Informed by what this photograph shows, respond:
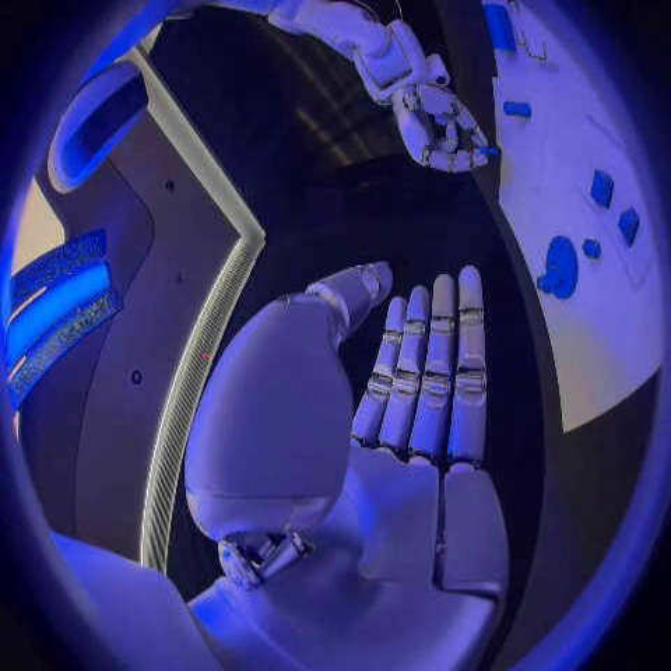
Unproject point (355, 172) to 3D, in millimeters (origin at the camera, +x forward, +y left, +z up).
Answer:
(1074, -124, 867)

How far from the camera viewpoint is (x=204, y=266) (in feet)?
4.322

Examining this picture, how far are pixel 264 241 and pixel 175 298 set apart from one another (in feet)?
3.050

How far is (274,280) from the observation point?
1.263 metres

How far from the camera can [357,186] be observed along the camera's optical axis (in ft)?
3.718

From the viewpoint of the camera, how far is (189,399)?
1192 mm

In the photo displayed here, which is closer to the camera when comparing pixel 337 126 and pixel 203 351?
pixel 337 126

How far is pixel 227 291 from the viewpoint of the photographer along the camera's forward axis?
1435mm

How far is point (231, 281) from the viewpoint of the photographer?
1461 mm

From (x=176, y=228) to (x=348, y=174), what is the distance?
1.374 meters

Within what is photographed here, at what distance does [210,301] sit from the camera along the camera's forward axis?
1.343m

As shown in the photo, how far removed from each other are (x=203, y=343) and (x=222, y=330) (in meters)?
0.184

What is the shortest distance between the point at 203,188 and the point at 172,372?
1.297m

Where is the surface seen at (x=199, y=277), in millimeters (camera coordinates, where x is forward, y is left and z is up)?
(1282, 1131, 383)

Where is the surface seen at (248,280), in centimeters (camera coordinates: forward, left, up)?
(155.4, 79.6, 39.8)

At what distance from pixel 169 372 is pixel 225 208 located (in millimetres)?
1243

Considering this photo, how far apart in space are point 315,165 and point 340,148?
23.1 centimetres

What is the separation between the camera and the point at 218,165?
1.334 metres

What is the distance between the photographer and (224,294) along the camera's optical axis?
142.1 cm
